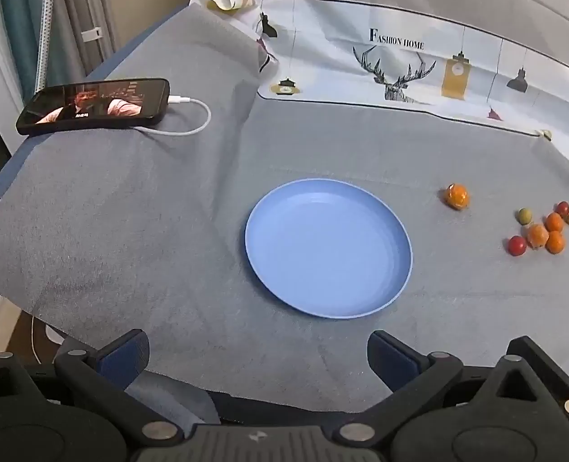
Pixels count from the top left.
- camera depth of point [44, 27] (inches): 18.3
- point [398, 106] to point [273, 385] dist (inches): 22.9
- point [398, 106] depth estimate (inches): 25.0
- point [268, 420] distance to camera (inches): 11.6
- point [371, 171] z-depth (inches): 20.2
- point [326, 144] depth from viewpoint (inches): 21.4
